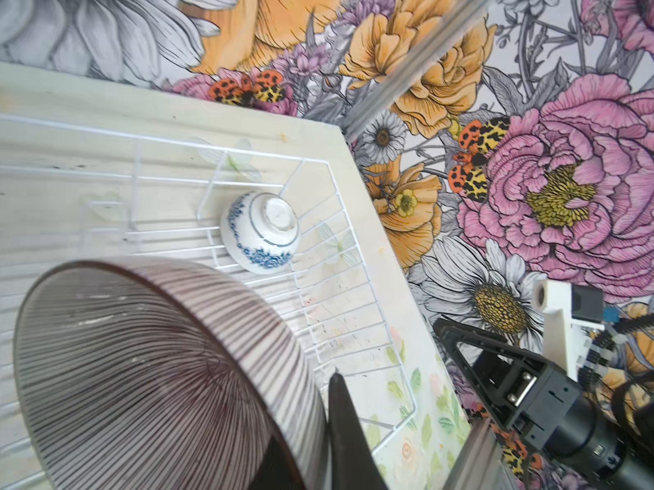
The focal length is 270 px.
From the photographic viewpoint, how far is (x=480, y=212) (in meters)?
0.581

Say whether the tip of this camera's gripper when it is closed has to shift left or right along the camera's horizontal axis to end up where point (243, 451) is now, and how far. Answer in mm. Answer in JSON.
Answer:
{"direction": "left", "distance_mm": 31}

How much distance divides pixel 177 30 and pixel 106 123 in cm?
14.9

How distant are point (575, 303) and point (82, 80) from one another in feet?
1.983

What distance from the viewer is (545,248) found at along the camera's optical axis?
51.9 cm

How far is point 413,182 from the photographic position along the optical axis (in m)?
0.668

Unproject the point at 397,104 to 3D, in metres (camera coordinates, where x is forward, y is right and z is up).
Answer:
(0.662, 0.168, 0.319)

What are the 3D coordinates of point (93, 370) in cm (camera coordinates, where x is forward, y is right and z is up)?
(10.8, -9.3, -4.7)

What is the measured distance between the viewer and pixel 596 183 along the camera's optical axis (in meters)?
0.461

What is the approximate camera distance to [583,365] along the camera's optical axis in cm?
27.3

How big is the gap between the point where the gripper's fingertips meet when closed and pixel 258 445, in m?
0.042

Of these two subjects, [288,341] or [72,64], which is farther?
[72,64]

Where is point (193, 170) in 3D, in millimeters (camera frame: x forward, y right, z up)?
(391, -194, 101)

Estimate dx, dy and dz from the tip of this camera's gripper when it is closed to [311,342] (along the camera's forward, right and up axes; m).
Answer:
(0.320, -0.021, -0.088)

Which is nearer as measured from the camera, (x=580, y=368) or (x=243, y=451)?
(x=243, y=451)

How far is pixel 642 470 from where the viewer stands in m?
0.235

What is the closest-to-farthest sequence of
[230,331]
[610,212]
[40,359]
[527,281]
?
[230,331] → [40,359] → [610,212] → [527,281]

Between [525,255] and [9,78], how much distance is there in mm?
799

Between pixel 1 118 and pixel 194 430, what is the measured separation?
0.371 m

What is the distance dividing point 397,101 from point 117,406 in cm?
71.7

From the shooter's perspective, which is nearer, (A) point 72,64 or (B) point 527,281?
(A) point 72,64

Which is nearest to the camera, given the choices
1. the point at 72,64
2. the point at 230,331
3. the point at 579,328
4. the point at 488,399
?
the point at 230,331

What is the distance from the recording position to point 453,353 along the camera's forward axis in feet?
0.872

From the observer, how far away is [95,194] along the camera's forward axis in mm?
302

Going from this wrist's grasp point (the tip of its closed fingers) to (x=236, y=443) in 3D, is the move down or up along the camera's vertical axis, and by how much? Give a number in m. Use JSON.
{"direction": "down", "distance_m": 0.031}

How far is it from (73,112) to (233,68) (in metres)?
0.233

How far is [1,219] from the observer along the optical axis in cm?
24.6
